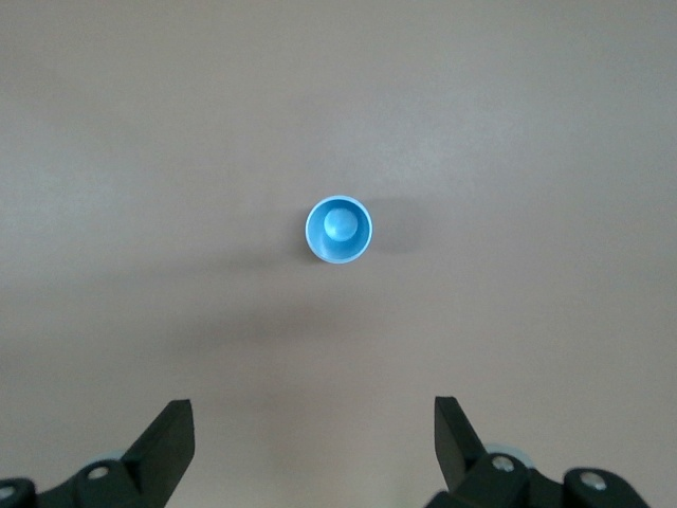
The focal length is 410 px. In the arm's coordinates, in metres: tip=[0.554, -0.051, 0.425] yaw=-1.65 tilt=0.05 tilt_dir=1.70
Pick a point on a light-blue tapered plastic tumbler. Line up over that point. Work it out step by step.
Light-blue tapered plastic tumbler: at (340, 221)
Spot straight below the gripper: (345, 263)
Error right in the image ≈ -0.008 m
Error up in the image ≈ 0.054 m
Image right, in the arm's axes = (cos(yaw), sin(yaw)) = (cos(-1.65), sin(-1.65)) = (-0.079, -0.997)
Image up, in the arm's axes = (-sin(yaw), cos(yaw)) = (0.997, -0.079)
Move = error right × image right + error up × image up = -0.008 × (-0.079, -0.997) + 0.054 × (0.997, -0.079) = (0.054, 0.004) m
Target = tip + move = (0.554, -0.051) + (0.054, 0.004) = (0.608, -0.047) m
Length of the move = √(0.054² + 0.004²) = 0.054 m
Lined up already (within 0.02 m)? 0.054 ≥ 0.02, so no
